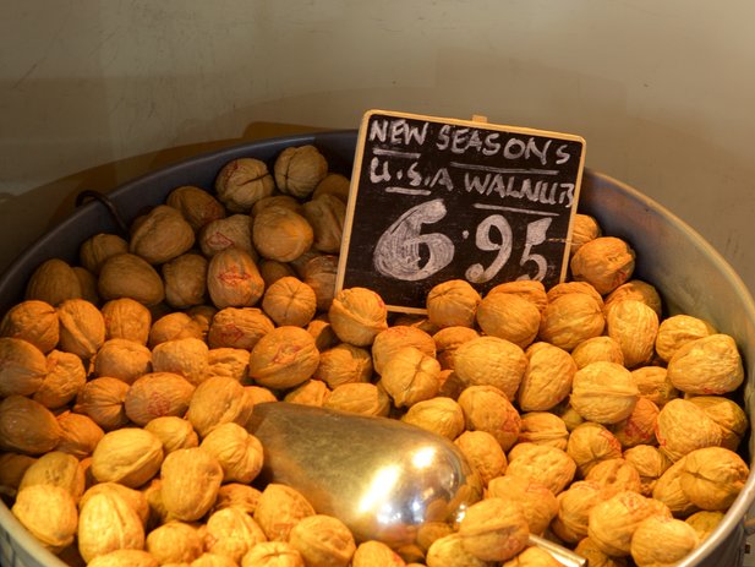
Is the width of the chalkboard sign above 20 cm? Nope.
The metal scoop or the chalkboard sign: which one is nearer the camera? The metal scoop.
